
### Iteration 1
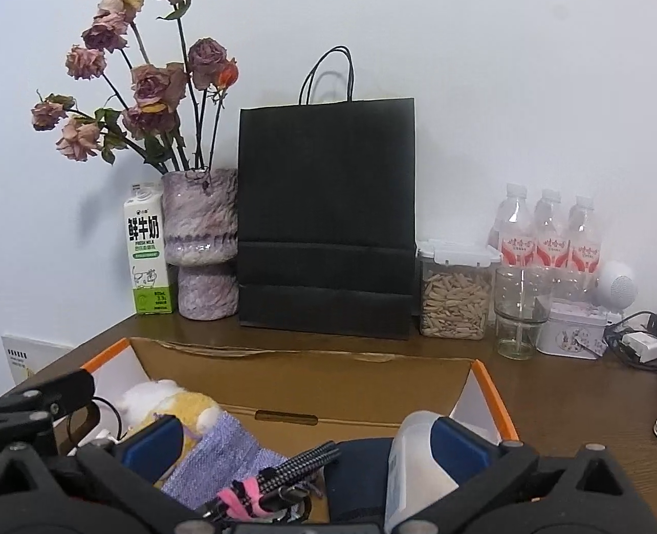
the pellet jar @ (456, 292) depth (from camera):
49 cm
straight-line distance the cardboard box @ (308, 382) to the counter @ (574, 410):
28 cm
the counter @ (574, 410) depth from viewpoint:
32 cm

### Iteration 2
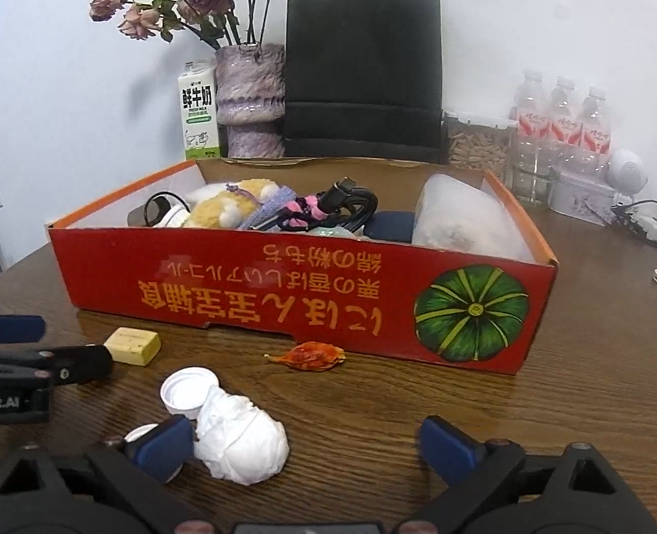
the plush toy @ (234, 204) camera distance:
30 cm
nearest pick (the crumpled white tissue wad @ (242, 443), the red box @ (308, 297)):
the crumpled white tissue wad
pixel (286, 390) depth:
18 cm
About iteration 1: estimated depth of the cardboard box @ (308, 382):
31 cm

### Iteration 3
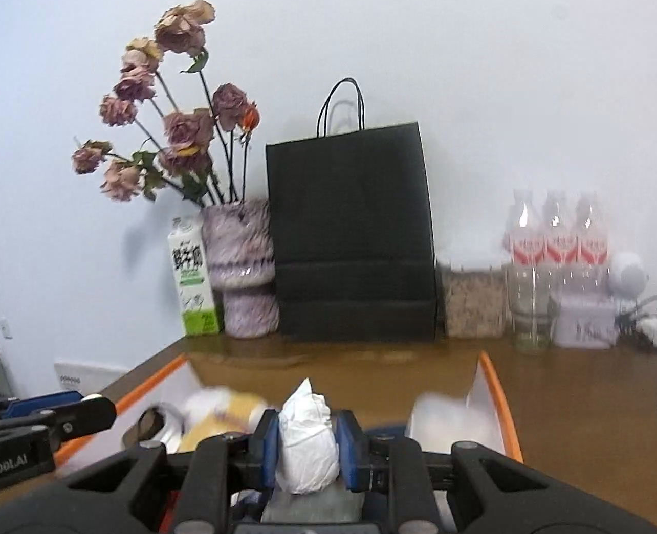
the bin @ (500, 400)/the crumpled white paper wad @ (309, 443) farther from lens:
the bin
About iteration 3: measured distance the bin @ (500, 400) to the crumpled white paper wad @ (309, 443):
19 cm
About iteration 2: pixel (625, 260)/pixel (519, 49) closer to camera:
pixel (625, 260)
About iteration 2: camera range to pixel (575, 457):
7 cm
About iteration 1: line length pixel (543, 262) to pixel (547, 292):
5 cm
